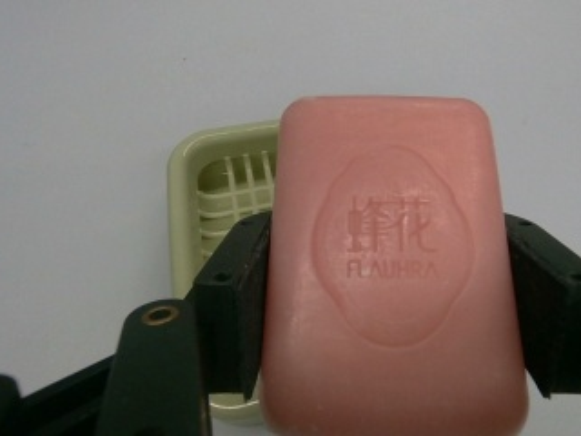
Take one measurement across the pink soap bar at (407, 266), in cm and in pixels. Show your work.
Actual size ≈ 5.0 cm
Opposite edges: (269, 266), (509, 266)
Size in pixels = 509 − 269 = 240 px
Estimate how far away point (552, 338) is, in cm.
7.1
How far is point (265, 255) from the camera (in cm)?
8.3
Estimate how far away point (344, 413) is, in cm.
7.0
